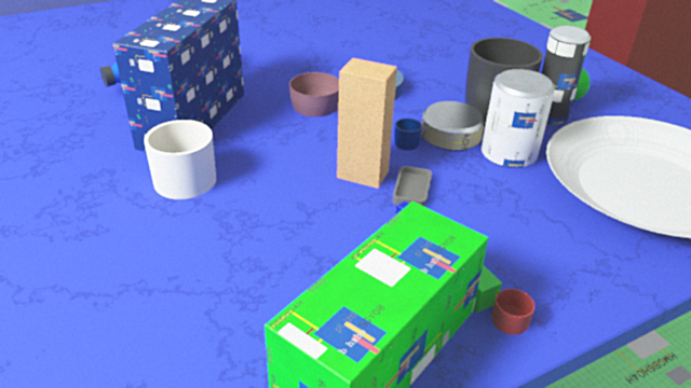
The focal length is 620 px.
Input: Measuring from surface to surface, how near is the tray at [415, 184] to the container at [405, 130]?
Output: 0.05 m
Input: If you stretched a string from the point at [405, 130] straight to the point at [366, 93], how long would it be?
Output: 0.14 m
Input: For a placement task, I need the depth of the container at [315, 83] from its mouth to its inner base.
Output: 0.03 m
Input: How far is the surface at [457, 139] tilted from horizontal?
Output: 90°
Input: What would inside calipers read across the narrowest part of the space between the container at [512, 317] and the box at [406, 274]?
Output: 0.02 m
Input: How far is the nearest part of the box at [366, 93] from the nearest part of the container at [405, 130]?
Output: 0.06 m
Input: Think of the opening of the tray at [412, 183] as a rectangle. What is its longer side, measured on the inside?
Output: 0.06 m
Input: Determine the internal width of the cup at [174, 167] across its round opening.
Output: 0.07 m
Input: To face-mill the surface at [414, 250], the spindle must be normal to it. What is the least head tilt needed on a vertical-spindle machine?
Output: 0°
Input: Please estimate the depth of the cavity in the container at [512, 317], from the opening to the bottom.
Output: 0.02 m
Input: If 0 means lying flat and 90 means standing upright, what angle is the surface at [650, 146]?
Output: 30°
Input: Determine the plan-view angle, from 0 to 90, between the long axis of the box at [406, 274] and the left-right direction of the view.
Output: 51°
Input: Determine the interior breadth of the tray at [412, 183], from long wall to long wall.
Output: 0.03 m
